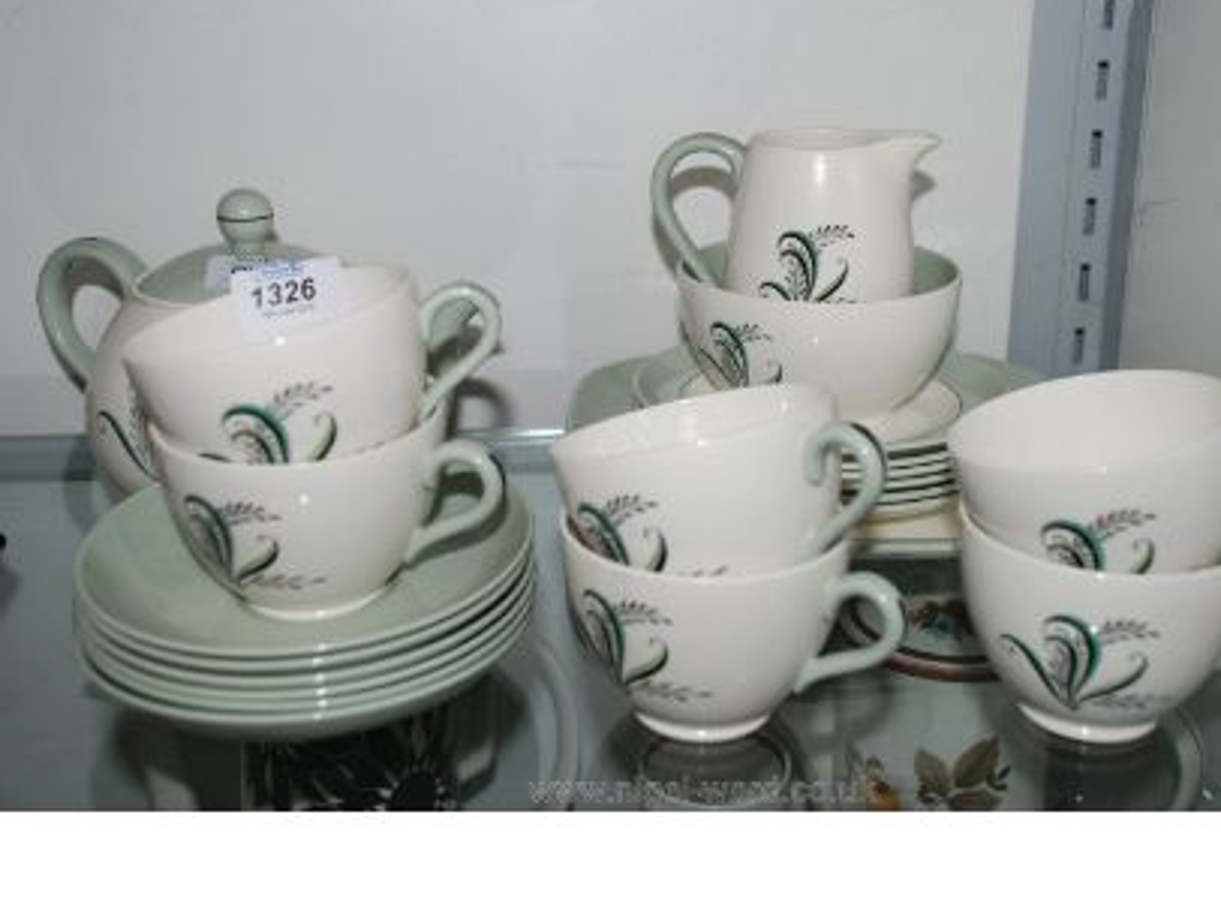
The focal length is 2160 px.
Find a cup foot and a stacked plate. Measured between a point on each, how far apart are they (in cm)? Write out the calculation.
Cup foot: at (1090, 729), depth ≈ 69.2 cm
Stacked plate: at (290, 662), depth ≈ 66.5 cm
Gap across the image ≈ 25.2 cm
Depth gap = 69.2 − 66.5 = 2.7 cm
Total distance = √(gap across the image² + depth gap²) = √(25.2² + 2.7²) = 25.3 cm
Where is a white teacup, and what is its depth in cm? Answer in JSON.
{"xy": [1126, 470], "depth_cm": 64.7}
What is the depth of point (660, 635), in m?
0.666
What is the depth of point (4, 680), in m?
0.759
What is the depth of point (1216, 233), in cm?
81.6
